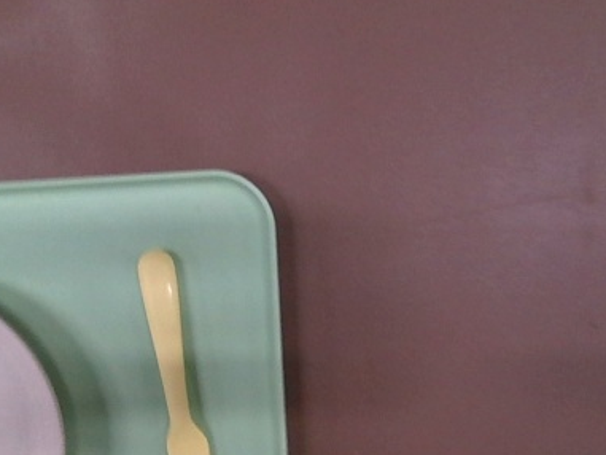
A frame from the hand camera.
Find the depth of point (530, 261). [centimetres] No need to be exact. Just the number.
34

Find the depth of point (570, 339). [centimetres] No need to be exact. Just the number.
34

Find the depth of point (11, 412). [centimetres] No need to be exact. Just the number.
37

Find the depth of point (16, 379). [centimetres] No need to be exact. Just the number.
37

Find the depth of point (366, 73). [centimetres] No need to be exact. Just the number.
35

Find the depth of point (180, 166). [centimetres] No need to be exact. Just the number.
37

